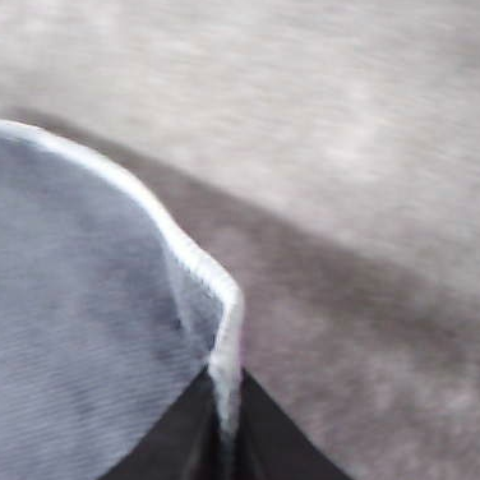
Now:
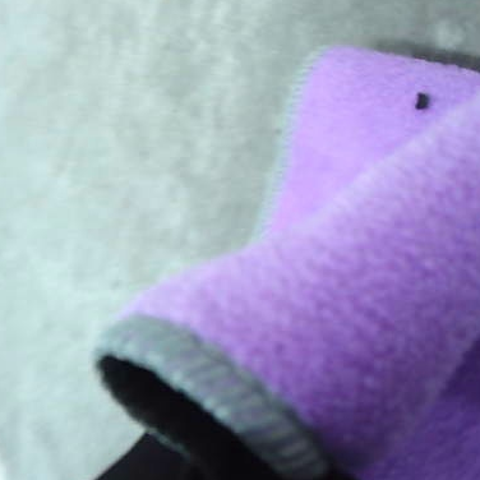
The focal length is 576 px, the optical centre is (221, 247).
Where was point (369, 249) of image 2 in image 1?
out of view
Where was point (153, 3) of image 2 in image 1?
out of view
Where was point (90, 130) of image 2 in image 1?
out of view
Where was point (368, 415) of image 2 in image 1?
moved
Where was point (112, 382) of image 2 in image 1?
on the gripper
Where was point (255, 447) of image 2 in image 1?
on the gripper
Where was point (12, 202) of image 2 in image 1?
out of view
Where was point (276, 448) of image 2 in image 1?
on the gripper
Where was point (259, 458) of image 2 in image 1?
on the gripper
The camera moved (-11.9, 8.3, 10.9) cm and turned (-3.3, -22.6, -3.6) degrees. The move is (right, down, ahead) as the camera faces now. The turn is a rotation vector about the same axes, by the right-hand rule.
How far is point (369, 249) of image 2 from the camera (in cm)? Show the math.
Match in image 1: out of view, so can't triangulate
Depth: about 9.0 cm
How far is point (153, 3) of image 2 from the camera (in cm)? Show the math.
Match in image 1: out of view, so can't triangulate
Depth: about 31.4 cm
